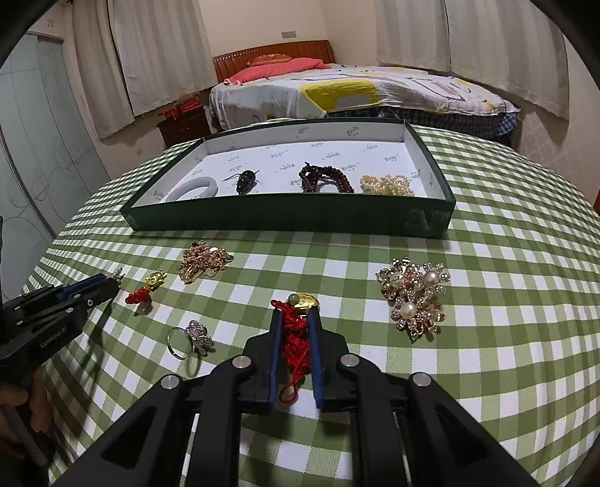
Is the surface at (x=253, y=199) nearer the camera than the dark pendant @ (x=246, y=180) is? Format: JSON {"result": true}
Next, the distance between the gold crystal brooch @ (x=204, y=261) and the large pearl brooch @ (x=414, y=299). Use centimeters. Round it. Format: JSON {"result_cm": 15}
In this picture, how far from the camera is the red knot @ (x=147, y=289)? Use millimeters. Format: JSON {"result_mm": 159}
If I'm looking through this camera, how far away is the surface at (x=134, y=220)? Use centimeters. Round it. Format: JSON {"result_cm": 22}
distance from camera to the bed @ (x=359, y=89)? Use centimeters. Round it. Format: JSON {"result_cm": 50}
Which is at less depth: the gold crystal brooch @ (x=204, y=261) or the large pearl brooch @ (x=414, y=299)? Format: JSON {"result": "large pearl brooch"}
